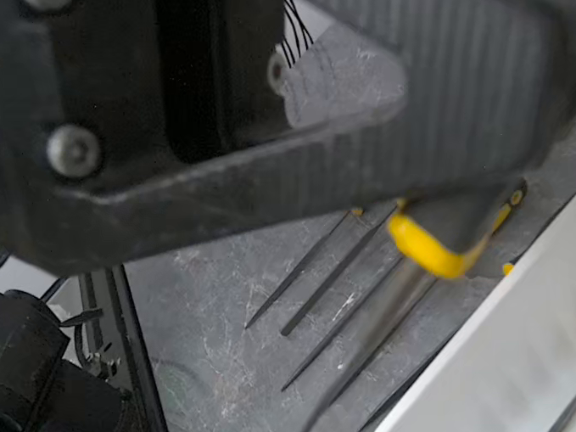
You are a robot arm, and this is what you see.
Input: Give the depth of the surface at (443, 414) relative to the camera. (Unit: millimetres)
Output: 228 millimetres.
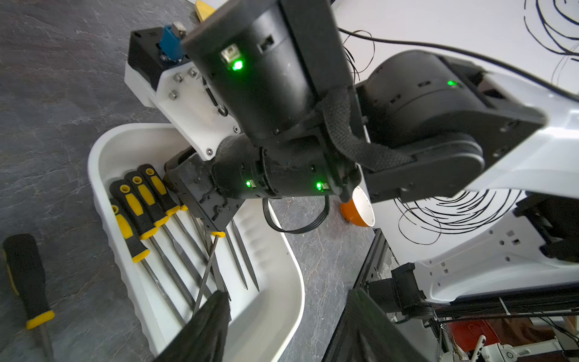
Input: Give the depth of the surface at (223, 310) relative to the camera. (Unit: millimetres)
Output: 87 millimetres.
